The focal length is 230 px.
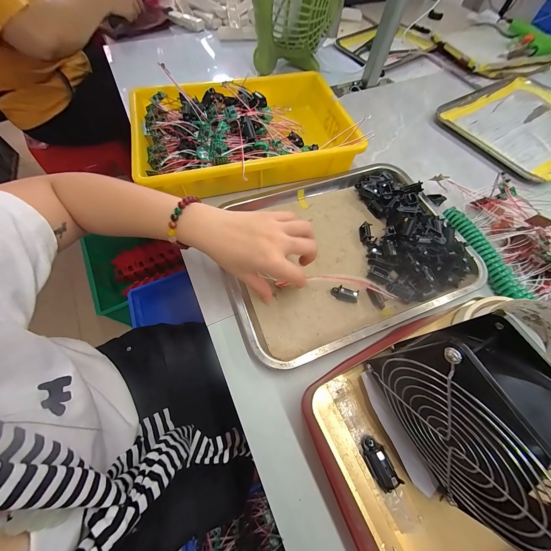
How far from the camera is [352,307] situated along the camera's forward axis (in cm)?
31.7

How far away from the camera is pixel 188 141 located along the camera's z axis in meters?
0.372

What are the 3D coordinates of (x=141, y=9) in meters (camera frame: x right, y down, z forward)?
(-0.360, -0.714, 0.623)

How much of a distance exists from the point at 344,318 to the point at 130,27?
92.1 centimetres

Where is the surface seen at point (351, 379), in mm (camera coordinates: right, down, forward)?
(72, 99, 220)

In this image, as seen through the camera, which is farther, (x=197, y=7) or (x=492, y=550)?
(x=197, y=7)

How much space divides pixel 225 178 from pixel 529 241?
0.459 m

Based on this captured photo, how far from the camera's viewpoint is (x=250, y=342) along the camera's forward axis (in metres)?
0.273

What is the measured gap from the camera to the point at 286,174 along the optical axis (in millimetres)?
390

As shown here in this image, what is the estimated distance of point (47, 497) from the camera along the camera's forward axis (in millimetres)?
166

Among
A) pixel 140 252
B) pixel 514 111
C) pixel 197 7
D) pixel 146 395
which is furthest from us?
pixel 140 252

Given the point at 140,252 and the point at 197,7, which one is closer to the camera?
the point at 197,7

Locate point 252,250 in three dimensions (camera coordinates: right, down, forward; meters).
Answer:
(-0.024, -0.026, 0.243)

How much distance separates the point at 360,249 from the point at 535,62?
0.827 m

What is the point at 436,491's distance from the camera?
0.611 feet

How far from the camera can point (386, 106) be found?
0.538 m

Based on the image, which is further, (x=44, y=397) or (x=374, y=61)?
(x=374, y=61)

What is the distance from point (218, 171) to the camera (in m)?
0.340

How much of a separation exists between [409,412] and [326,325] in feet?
0.452

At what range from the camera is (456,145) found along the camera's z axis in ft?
1.567

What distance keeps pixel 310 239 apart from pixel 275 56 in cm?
55.6

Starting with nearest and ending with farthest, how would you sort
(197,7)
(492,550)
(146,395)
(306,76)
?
(492,550) < (146,395) < (306,76) < (197,7)

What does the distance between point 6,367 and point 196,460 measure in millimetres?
296
